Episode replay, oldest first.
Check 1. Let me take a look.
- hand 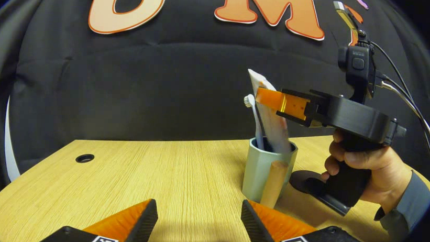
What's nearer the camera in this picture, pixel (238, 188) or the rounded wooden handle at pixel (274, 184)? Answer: the rounded wooden handle at pixel (274, 184)
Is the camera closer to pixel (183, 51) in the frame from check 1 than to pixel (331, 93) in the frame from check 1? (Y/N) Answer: Y
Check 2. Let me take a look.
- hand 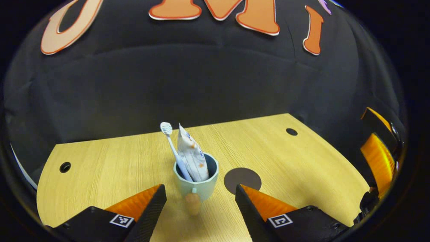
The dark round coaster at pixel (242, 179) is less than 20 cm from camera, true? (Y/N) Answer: N
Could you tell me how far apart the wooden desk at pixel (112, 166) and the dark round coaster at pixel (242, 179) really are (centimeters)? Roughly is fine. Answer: 37 cm
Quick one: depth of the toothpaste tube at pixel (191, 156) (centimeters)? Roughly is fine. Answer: 21 cm
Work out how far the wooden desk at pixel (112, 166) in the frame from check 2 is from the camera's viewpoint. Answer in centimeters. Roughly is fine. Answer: 30 cm
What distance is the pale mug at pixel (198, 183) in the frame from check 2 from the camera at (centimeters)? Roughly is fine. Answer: 20 cm
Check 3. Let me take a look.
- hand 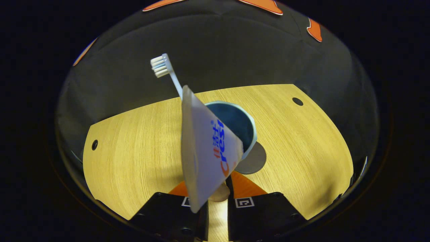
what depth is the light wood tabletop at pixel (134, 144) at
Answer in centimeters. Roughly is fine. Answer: 26 cm
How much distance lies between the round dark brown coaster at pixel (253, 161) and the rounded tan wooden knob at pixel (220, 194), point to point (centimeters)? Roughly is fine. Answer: 17 cm
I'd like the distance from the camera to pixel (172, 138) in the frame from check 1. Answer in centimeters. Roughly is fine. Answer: 52 cm
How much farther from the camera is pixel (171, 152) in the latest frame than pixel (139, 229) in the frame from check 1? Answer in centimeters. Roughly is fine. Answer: 17 cm
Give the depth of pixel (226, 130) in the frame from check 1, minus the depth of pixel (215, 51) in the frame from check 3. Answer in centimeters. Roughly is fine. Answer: 30 cm
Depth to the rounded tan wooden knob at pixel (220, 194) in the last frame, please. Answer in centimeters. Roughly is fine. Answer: 8 cm
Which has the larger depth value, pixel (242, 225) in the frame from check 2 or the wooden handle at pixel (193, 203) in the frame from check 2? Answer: pixel (242, 225) in the frame from check 2
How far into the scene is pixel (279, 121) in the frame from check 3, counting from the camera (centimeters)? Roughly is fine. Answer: 31 cm
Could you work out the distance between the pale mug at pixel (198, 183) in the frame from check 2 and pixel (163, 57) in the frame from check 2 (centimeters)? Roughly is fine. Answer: 34 cm
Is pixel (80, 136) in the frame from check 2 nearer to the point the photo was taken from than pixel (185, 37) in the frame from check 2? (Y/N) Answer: N
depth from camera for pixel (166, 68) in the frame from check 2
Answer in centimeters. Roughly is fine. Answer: 33 cm
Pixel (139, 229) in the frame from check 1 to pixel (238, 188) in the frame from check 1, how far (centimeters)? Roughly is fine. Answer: 25 cm
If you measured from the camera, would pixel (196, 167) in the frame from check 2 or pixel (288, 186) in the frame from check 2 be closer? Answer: pixel (196, 167) in the frame from check 2
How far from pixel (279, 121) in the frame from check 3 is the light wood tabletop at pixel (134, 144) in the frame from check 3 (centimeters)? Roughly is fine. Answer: 47 cm
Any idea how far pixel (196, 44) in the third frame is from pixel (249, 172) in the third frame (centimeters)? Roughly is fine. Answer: 37 cm
